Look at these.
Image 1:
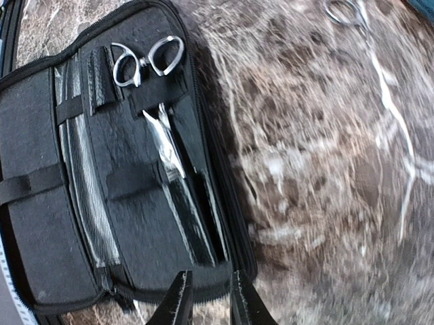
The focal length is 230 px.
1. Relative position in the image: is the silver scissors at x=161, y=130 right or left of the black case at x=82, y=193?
Right
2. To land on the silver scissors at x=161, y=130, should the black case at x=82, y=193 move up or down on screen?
Up
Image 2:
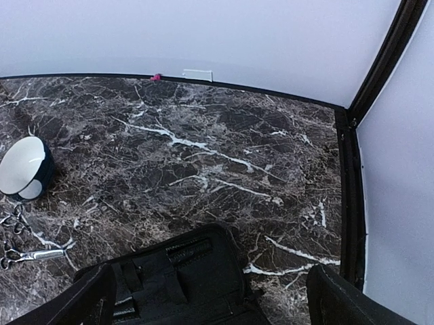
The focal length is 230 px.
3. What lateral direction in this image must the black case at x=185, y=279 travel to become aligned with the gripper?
Right
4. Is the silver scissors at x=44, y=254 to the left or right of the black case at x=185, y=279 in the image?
Left
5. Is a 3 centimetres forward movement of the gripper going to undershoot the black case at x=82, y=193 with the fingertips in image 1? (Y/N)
Y
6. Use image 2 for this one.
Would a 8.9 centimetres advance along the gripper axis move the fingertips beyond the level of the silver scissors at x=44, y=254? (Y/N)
N
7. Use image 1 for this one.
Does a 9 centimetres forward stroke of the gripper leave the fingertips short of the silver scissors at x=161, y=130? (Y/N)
N
